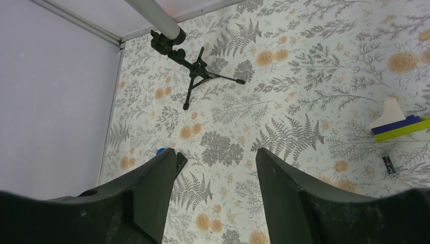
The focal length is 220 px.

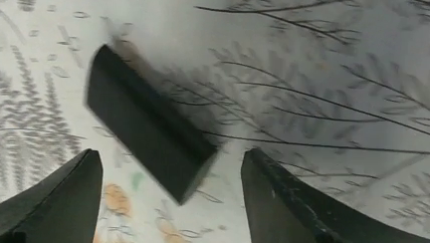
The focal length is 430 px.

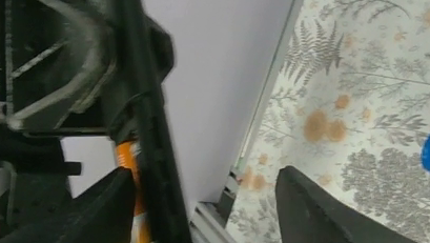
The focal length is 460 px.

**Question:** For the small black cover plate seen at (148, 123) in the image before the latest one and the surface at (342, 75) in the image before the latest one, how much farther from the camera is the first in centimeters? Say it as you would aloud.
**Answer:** Four centimetres

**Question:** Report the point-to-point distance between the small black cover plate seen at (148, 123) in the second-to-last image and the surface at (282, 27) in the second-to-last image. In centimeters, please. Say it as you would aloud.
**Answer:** Seven centimetres

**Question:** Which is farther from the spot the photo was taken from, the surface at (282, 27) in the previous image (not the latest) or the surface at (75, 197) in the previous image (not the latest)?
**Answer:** The surface at (282, 27) in the previous image (not the latest)

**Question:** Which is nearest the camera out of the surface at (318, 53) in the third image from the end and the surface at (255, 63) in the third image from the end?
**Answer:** The surface at (318, 53) in the third image from the end

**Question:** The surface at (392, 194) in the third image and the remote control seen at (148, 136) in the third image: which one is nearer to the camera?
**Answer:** The remote control seen at (148, 136) in the third image

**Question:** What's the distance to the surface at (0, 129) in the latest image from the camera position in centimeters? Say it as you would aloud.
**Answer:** Thirty-one centimetres

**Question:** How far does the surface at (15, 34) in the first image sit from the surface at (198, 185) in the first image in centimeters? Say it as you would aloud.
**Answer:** Seventy-three centimetres

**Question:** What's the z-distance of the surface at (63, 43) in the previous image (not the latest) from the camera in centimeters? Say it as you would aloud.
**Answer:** Nineteen centimetres

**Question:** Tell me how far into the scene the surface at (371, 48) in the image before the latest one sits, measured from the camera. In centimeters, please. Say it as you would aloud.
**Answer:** Twelve centimetres

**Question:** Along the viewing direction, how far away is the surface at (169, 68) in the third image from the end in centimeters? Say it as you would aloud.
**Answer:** Seventy-one centimetres

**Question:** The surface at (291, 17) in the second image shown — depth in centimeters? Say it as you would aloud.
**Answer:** Thirteen centimetres

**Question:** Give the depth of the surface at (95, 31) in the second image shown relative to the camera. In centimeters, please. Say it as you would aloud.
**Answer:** Eighteen centimetres

